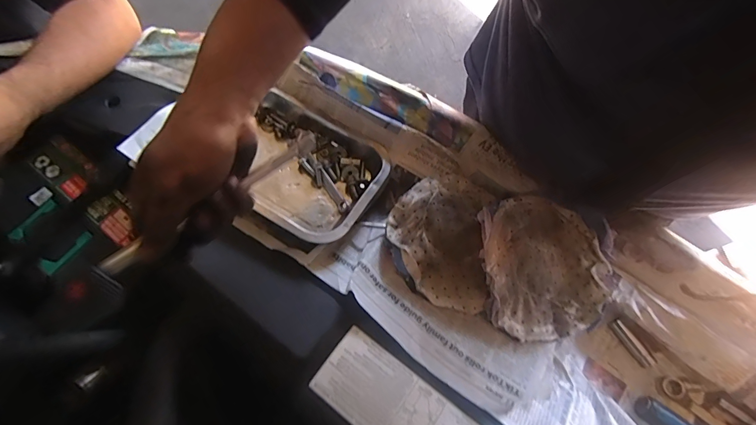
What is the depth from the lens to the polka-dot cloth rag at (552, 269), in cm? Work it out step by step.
Opposite edges: (544, 198), (544, 342)
Physical size parallel to the image plane ~ 17.0 cm
Size in pixels = 342 - 198 = 144 px
Focal length ~ 380 px
Depth = focal length * physical size / size in pixels = 380 * 17.0 / 144 = 44.9 cm
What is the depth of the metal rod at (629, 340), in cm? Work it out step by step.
Opposite edges: (612, 320), (651, 367)
Physical size parallel to the image plane ~ 7.7 cm
Size in pixels = sqrt((651 - 612)**2 + (367 - 320)**2) = 61 px
Depth = focal length * physical size / size in pixels = 380 * 7.7 / 61 = 48.0 cm
